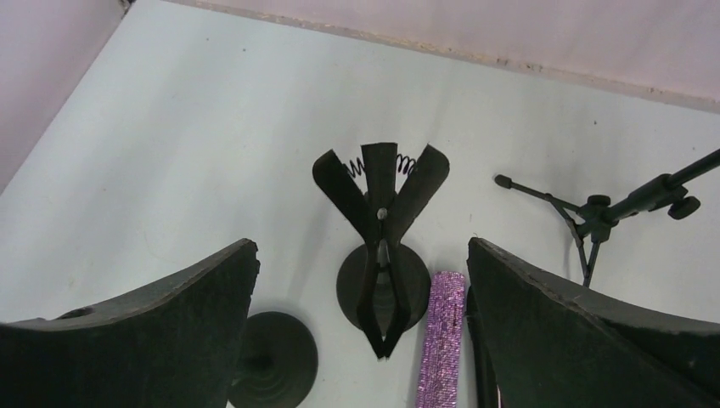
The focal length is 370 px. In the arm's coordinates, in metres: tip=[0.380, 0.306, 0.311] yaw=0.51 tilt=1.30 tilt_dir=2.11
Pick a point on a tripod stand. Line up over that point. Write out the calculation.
Tripod stand: at (660, 193)
Going straight down, the gripper lands at: (386, 322)
Offset right in the picture ≈ 0.230 m
Offset up in the picture ≈ 0.082 m
Picture right, in the arm's axes = (cos(yaw), sin(yaw)) = (cos(0.51), sin(0.51)) = (0.873, 0.488)
Picture up, in the arm's axes = (-sin(yaw), cos(yaw)) = (-0.488, 0.873)
Move = offset right × picture right + offset up × picture up = 0.230 × (0.873, 0.488) + 0.082 × (-0.488, 0.873) = (0.161, 0.184) m
Goal = tip + move = (0.380, 0.306) + (0.161, 0.184) = (0.541, 0.490) m
Length of the move = √(0.161² + 0.184²) = 0.244 m
Already lined up (within 0.02 m)? 0.244 ≥ 0.02, so no
